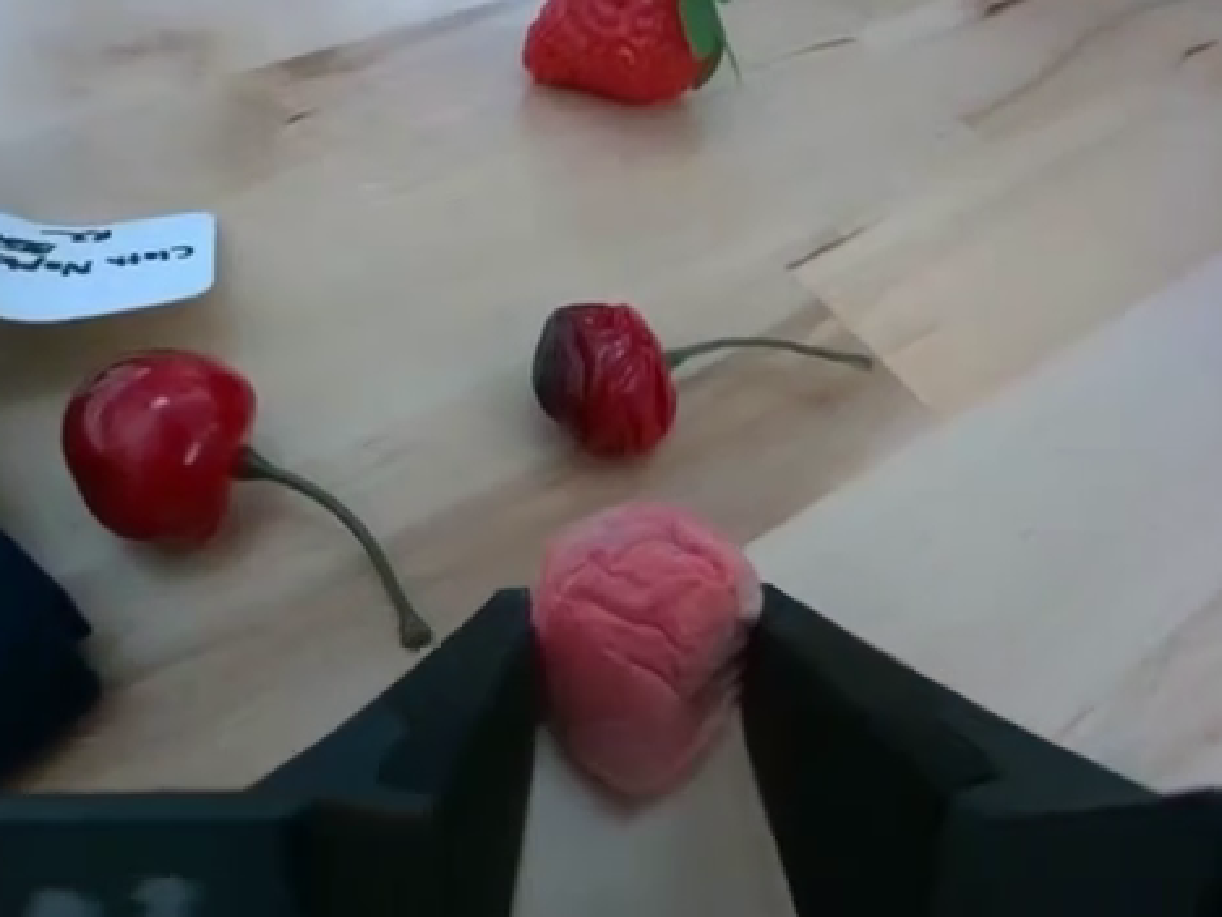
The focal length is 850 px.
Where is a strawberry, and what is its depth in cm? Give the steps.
Position in the image: (630, 50)
Edge pixels: (523, 52), (727, 52)
Span in pixels = 727 - 523 = 204 px
Real span: about 3.9 cm
Depth = focal length * real span / span in pixels = 850 * 3.9 / 204 = 16.2 cm
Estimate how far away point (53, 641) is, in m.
0.095
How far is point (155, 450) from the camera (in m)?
0.101
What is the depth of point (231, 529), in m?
0.116
